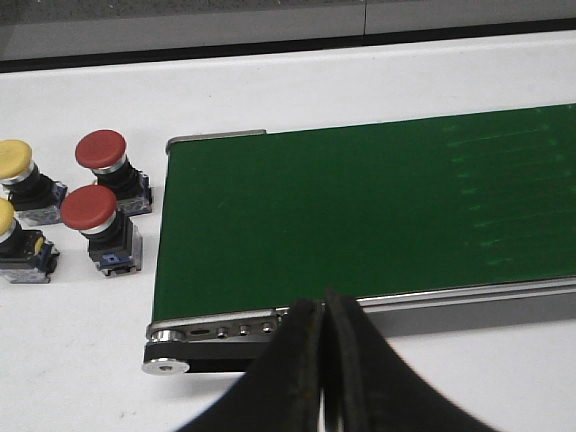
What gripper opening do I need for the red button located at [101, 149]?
3.7 cm
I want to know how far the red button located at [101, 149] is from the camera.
37.8 cm
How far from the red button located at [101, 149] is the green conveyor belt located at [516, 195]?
30.9 cm
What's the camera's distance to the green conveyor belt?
35.0 cm
